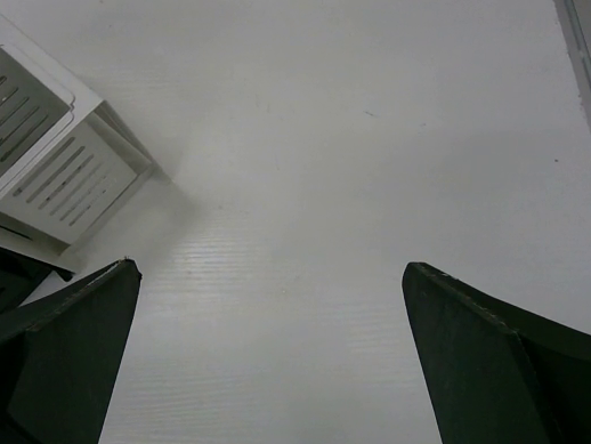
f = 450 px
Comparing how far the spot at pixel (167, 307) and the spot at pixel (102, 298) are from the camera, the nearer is the spot at pixel (102, 298).
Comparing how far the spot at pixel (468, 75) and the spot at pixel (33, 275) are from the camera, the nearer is the spot at pixel (33, 275).
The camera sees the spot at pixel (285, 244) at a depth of 35.8 centimeters.
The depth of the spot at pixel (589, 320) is 33.5 centimeters.
